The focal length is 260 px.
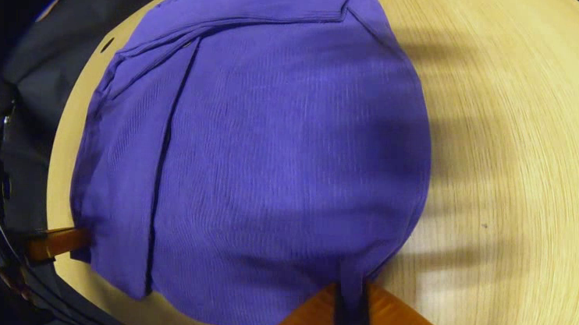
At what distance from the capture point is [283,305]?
12.9 centimetres

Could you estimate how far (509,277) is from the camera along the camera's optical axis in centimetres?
9.2

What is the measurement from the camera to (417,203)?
0.402ft

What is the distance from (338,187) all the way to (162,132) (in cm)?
15.0

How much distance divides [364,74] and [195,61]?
154mm

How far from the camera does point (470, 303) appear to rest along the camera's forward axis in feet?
0.317

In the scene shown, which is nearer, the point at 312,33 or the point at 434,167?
the point at 434,167

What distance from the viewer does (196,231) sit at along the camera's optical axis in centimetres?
15.6

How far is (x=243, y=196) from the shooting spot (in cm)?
15.3

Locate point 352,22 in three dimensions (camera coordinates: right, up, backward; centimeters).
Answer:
(4.3, 13.2, -17.2)

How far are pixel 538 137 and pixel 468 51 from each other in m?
0.092

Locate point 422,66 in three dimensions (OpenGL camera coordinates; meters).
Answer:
(0.090, 0.081, -0.150)

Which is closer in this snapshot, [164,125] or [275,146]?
[275,146]

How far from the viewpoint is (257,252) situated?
0.141 metres

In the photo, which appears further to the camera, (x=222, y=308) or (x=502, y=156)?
(x=222, y=308)

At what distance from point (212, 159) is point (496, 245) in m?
0.193

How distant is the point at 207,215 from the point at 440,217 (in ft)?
0.473

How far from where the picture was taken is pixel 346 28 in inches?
6.75

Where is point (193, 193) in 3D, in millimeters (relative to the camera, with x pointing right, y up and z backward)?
(-68, -23, -165)

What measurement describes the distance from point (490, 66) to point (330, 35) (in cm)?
12.7

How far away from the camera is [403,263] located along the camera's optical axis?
0.120 meters
